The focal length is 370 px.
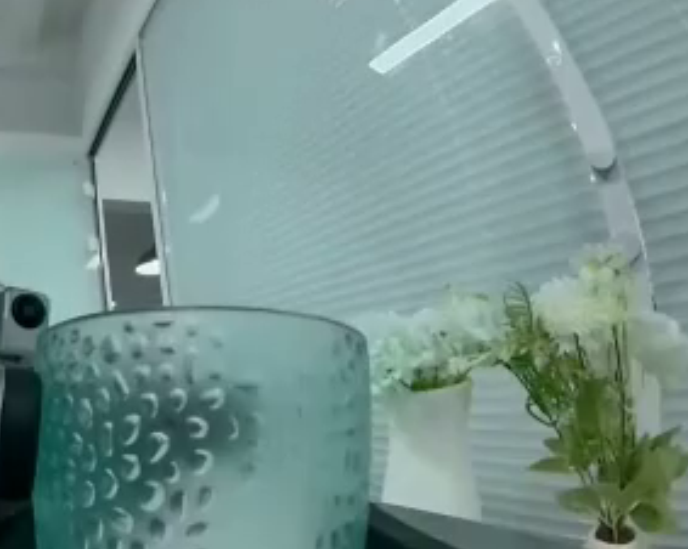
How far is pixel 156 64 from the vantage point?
114.1 centimetres

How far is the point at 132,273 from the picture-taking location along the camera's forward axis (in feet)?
5.992

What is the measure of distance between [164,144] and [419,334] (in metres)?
1.162

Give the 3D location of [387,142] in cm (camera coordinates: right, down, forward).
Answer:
(7.6, -21.1, 61.0)

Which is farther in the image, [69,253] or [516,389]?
[69,253]

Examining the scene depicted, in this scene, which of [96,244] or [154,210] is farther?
[96,244]

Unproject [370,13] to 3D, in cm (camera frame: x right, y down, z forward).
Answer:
(7.5, -45.4, 61.3)

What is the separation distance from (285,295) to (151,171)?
0.797m

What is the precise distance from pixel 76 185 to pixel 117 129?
45.4cm

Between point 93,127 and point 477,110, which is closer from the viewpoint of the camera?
point 477,110

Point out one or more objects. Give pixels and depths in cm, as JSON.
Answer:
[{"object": "cup", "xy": [200, 547], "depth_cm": 4.3}]

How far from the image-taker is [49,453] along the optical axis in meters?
0.046

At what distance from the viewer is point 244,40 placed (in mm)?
823

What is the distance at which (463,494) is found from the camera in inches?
10.31

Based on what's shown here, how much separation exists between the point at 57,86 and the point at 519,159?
2.717m

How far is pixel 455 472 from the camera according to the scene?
0.869 ft

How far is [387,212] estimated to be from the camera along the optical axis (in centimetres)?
61.1

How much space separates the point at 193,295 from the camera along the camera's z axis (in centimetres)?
98.9
